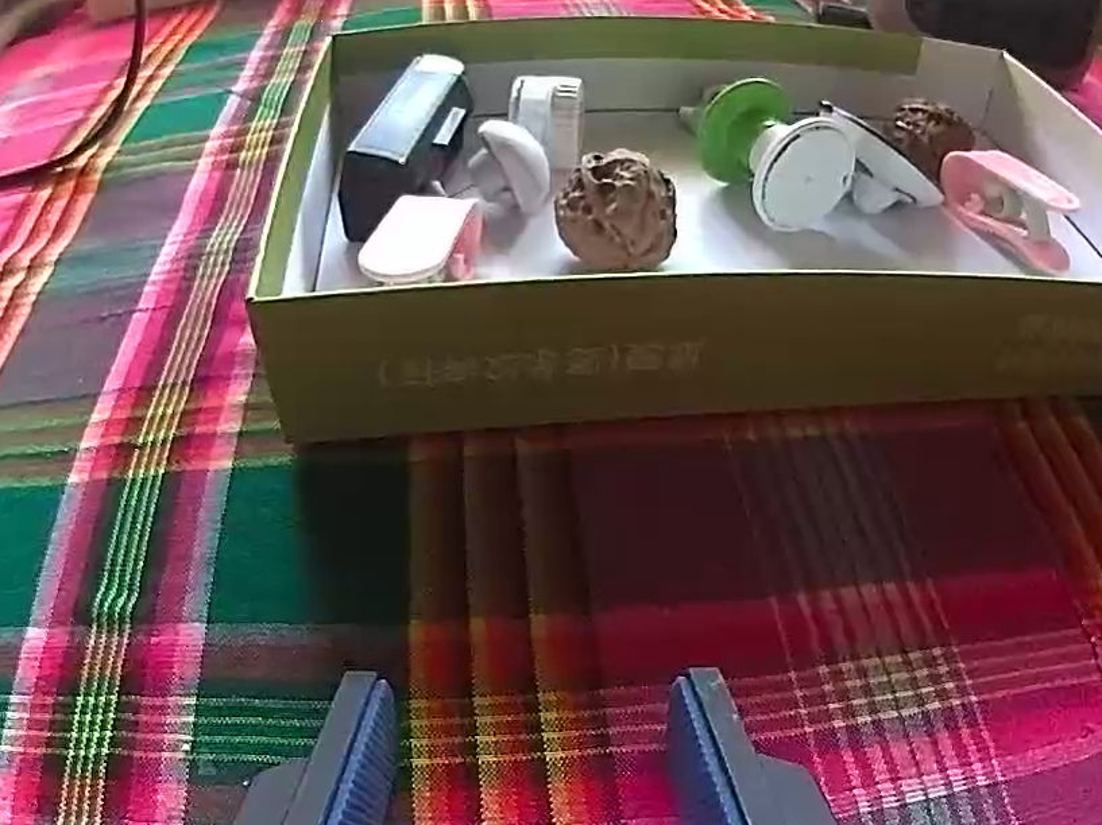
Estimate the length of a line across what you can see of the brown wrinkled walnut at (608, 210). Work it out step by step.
Physical size ≈ 2.8 cm
Edges: (555, 210), (675, 210)
Apparent size = 675 - 555 = 120 px
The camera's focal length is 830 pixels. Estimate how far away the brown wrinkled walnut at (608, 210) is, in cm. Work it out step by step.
Depth = focal length · physical size / apparent size = 830 · 2.8 / 120 = 19.4 cm
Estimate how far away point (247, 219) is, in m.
0.222
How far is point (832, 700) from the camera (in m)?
0.128
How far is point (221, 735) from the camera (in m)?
0.126
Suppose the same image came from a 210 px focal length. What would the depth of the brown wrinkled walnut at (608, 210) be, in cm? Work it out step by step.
Depth = focal length · physical size / apparent size = 210 · 2.8 / 120 = 4.9 cm
